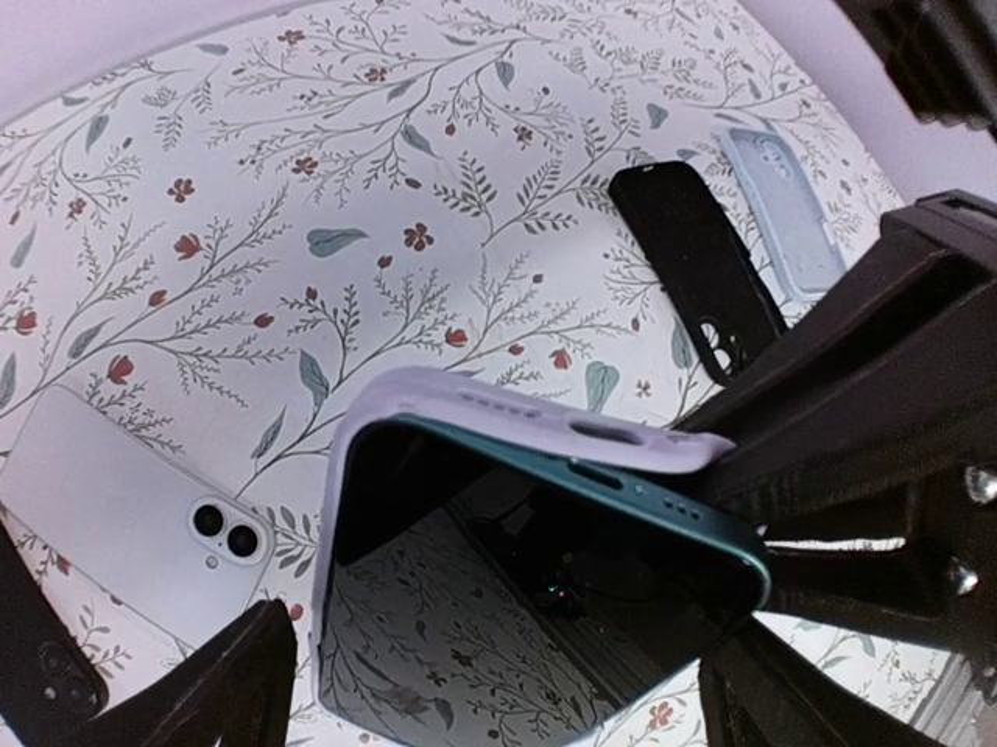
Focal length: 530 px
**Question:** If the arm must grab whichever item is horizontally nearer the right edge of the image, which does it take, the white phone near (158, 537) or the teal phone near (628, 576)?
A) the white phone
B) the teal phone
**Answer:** B)

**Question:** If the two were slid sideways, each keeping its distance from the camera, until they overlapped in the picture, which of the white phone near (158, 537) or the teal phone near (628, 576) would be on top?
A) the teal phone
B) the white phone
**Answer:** A)

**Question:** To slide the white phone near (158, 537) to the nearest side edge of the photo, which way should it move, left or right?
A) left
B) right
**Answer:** A)

